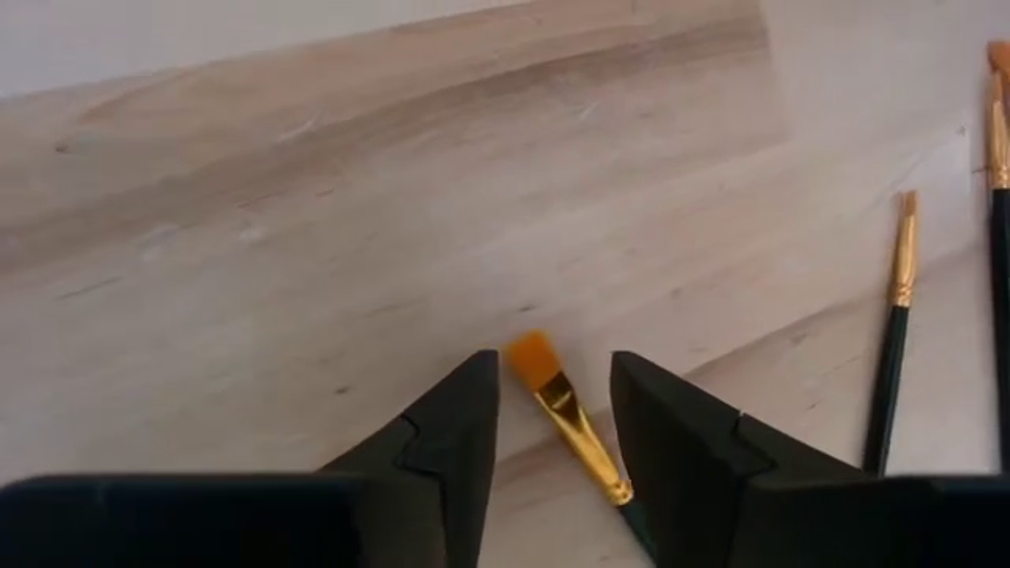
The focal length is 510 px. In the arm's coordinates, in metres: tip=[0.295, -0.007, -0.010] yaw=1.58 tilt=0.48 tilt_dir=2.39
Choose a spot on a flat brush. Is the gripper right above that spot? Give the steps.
Flat brush: pixel (567, 414)
Where the gripper would land: (556, 377)
Offset right in the image ≈ 0.003 m
Offset up in the image ≈ -0.008 m
Image right, in the arm's axes = (cos(yaw), sin(yaw)) = (cos(1.58), sin(1.58)) = (-0.009, 1.000)
Image up, in the arm's axes = (-sin(yaw), cos(yaw)) = (-1.000, -0.009)
Move = offset right · image right + offset up · image up = 0.003 · (-0.009, 1.000) + (-0.008) · (-1.000, -0.009) = (0.008, 0.003) m
New position = tip + move = (0.295, -0.007) + (0.008, 0.003) = (0.303, -0.004) m
Length of the move = √(0.008² + 0.003²) = 0.009 m
Lined up (within 0.02 m)? 0.009 < 0.02, so yes
